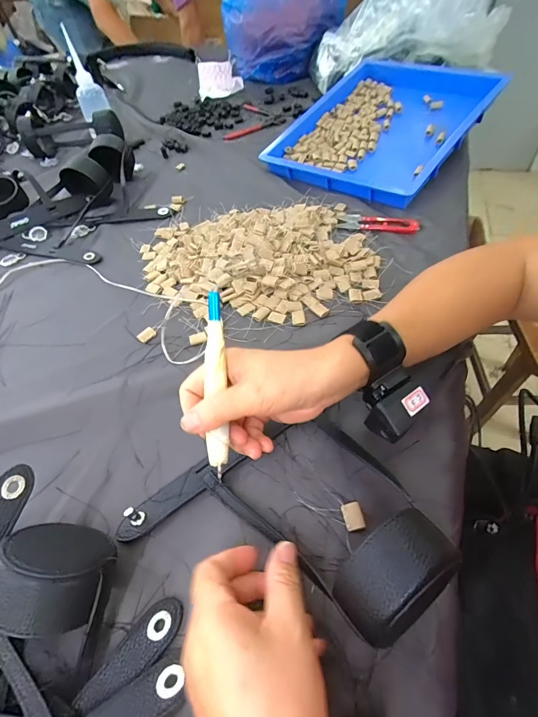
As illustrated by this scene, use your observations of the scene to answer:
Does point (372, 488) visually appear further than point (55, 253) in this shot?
No

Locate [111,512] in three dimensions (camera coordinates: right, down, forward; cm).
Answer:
(-13.6, 13.3, 30.4)

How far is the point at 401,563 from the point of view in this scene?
0.647 feet

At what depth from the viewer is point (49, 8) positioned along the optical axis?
4.756 feet

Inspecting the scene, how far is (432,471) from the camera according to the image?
301 millimetres

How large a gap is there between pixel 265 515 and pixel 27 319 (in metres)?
0.398

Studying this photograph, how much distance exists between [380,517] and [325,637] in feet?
0.296

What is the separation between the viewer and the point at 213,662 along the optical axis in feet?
0.581

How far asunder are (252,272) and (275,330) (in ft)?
0.293

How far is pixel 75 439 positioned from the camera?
35.0cm

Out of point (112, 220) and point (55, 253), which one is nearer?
point (55, 253)

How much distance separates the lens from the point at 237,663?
17.3 cm

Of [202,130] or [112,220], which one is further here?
[202,130]

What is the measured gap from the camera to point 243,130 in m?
0.759

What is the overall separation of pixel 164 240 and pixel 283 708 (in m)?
0.529

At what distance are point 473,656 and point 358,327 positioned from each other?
0.288 meters

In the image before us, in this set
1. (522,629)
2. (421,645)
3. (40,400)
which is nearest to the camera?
(421,645)

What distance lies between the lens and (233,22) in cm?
83.0

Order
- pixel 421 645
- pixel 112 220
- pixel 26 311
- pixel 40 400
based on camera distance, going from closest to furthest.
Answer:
pixel 421 645
pixel 40 400
pixel 26 311
pixel 112 220

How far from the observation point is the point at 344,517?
0.282 metres

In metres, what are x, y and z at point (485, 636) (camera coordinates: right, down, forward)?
(0.180, 0.230, 0.292)

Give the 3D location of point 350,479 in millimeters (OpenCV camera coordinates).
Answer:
(69, 103, 299)

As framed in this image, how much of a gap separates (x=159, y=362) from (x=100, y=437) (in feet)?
0.323
